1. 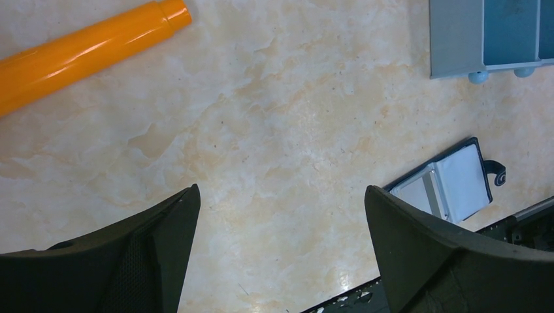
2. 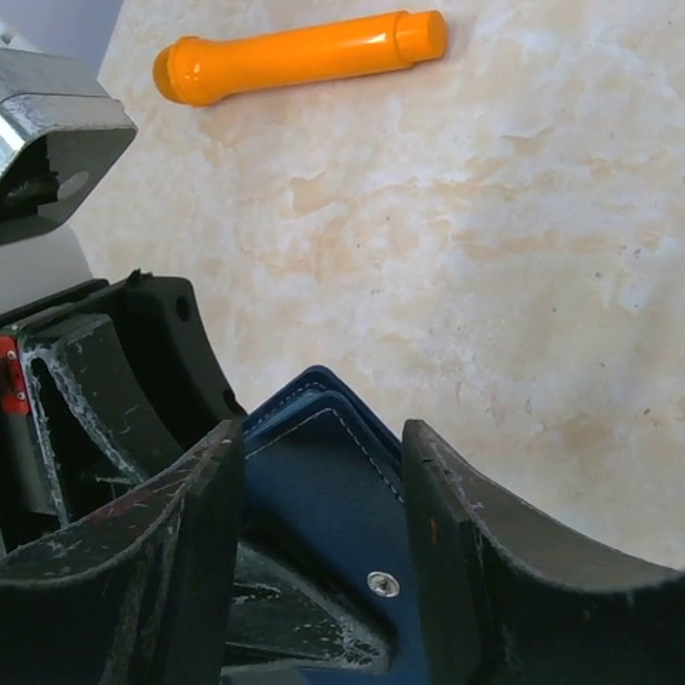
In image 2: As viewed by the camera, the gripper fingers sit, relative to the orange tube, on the right.
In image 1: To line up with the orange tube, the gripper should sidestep left.
